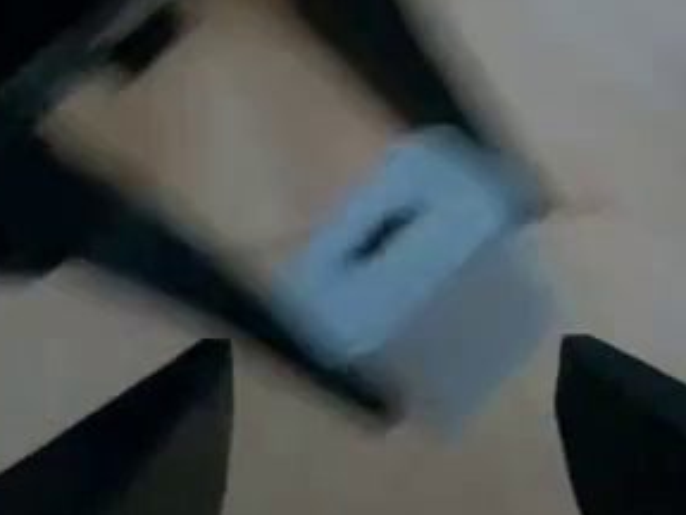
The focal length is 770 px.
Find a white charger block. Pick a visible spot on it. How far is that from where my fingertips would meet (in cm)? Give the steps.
Where the fingertips would meet: pixel (393, 366), depth ≈ 10.9 cm
White charger block: pixel (413, 292), depth ≈ 12.2 cm
Forward = object depth − fingertip depth = 12.2 − 10.9 = 1.3 cm
Right of the fingertips ≈ 0.4 cm
Down from the fingertips ≈ -1.0 cm
Straight-line distance = √(forward² + right² + down²) = √(1.3² + 0.4² + (-1.0)²) = 1.7 cm
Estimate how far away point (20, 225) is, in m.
0.119
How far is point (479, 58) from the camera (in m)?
0.387
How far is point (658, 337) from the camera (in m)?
0.258
